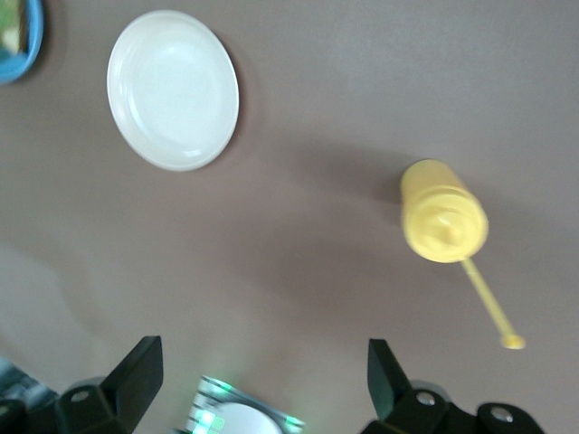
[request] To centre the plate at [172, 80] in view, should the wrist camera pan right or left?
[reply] left
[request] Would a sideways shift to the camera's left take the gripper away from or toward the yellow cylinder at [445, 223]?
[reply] away from
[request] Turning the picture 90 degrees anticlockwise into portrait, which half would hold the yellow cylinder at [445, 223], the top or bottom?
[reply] top
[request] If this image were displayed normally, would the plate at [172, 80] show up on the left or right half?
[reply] left
